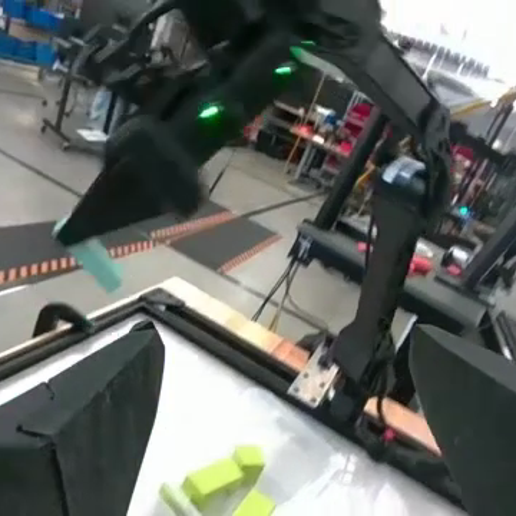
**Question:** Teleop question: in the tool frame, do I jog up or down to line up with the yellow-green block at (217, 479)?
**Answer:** down

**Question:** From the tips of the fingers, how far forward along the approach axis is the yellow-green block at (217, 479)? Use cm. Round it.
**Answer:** 28 centimetres

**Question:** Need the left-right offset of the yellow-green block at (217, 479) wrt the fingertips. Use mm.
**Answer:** 44 millimetres to the left

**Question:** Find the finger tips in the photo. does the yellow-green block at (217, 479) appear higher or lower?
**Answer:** lower

